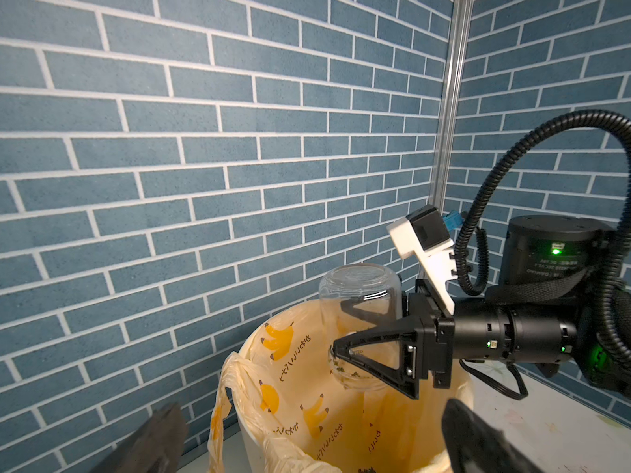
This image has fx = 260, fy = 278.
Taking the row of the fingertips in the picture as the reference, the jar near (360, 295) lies above it.
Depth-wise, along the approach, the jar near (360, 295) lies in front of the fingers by 136 millimetres.
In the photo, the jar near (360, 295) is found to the right of the gripper.
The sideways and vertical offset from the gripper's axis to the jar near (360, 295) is 44 millimetres right and 53 millimetres down.
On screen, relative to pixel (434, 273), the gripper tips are lower.
